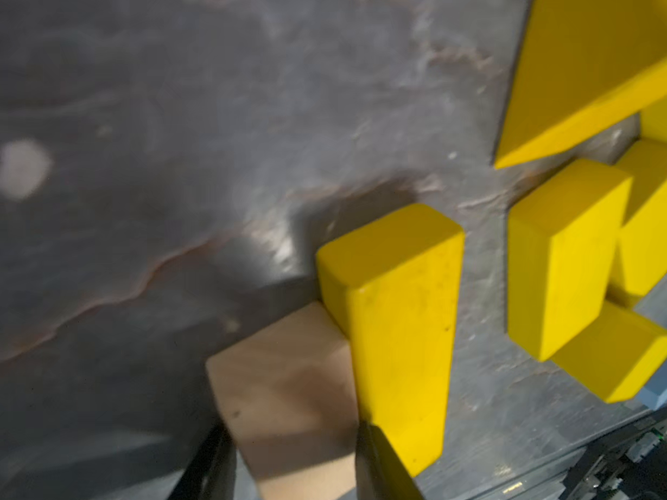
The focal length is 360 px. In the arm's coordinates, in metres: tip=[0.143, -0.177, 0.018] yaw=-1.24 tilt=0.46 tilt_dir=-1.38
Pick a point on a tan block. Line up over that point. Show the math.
Tan block: at (284, 409)
Where the gripper would land: (290, 446)
Gap right in the image ≈ -0.004 m
Gap up in the image ≈ 0.023 m
Image right, in the arm's axes = (cos(yaw), sin(yaw)) = (cos(-1.24), sin(-1.24)) = (0.325, -0.946)
Image up, in the arm's axes = (-sin(yaw), cos(yaw)) = (0.946, 0.325)
Move = gap right × image right + gap up × image up = -0.004 × (0.325, -0.946) + 0.023 × (0.946, 0.325) = (0.020, 0.011) m
Goal = tip + move = (0.143, -0.177) + (0.020, 0.011) = (0.163, -0.166) m
Length of the move = √(0.020² + 0.011²) = 0.023 m
Lined up already (within 0.02 m)? 0.023 ≥ 0.02, so no
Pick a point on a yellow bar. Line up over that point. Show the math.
Yellow bar: at (395, 330)
Where the gripper would land: (290, 446)
Gap right in the image ≈ 0.022 m
Gap up in the image ≈ 0.036 m
Image right, in the arm's axes = (cos(yaw), sin(yaw)) = (cos(-1.24), sin(-1.24)) = (0.325, -0.946)
Image up, in the arm's axes = (-sin(yaw), cos(yaw)) = (0.946, 0.325)
Move = gap right × image right + gap up × image up = 0.022 × (0.325, -0.946) + 0.036 × (0.946, 0.325) = (0.041, -0.009) m
Goal = tip + move = (0.143, -0.177) + (0.041, -0.009) = (0.184, -0.186) m
Length of the move = √(0.041² + (-0.009)²) = 0.042 m
Lined up already (within 0.02 m)? 0.042 ≥ 0.02, so no
